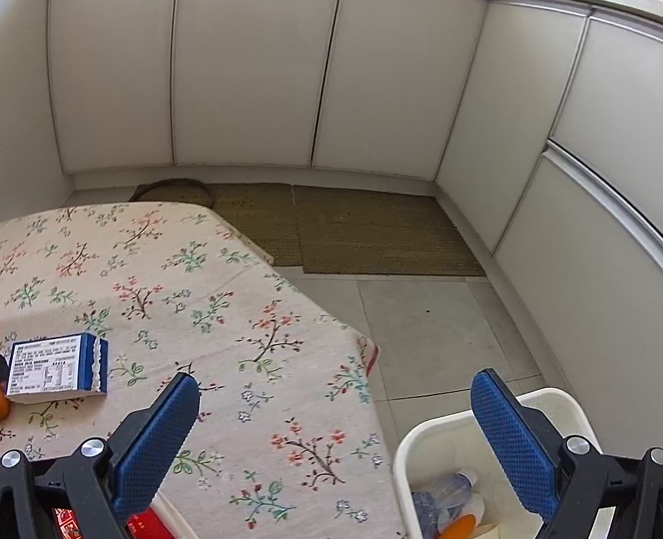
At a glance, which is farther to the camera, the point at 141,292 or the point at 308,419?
the point at 141,292

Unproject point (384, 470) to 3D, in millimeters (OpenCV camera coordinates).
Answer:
(39, 147, 215)

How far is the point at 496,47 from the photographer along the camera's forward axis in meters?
0.66

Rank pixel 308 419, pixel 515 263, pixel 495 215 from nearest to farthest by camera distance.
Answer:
pixel 308 419 < pixel 515 263 < pixel 495 215

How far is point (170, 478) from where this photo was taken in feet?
0.60

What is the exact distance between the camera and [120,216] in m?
0.37

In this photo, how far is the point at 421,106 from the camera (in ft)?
2.83

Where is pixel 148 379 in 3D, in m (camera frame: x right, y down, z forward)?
(-0.150, 0.088, 0.237)

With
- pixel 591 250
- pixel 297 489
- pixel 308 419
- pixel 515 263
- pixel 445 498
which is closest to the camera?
pixel 297 489

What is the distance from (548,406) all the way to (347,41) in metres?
0.86

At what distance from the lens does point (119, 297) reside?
28.2cm

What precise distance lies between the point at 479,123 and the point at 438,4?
35.2 centimetres

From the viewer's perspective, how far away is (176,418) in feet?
0.28

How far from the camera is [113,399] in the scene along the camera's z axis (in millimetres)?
215

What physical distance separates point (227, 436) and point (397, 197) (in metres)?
0.97

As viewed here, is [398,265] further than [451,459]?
Yes

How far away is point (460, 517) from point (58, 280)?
56.5 centimetres

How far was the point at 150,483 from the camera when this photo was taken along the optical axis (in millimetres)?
65

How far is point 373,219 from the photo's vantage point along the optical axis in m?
0.95

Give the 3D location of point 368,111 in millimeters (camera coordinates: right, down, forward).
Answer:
(101, -436, 860)

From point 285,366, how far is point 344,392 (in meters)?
0.05

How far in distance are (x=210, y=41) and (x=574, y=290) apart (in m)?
0.97
